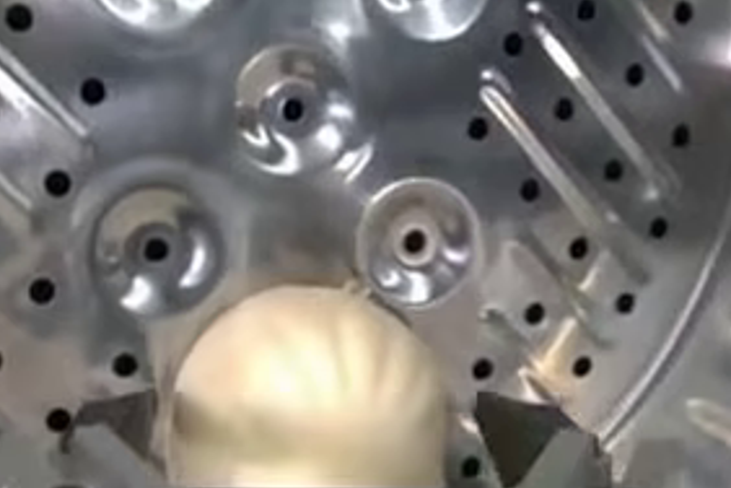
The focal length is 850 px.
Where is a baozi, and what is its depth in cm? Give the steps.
Position in the image: (304, 390)
Edges: (174, 388), (441, 388)
Apparent span = 441 - 174 = 267 px
True span ≈ 7.4 cm
Distance = focal length * true span / apparent span = 850 * 7.4 / 267 = 23.6 cm
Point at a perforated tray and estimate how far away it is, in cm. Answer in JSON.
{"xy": [296, 40], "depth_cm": 21.7}
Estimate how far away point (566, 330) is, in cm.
24.9
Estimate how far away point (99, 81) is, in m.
0.208
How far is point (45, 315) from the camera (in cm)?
21.5
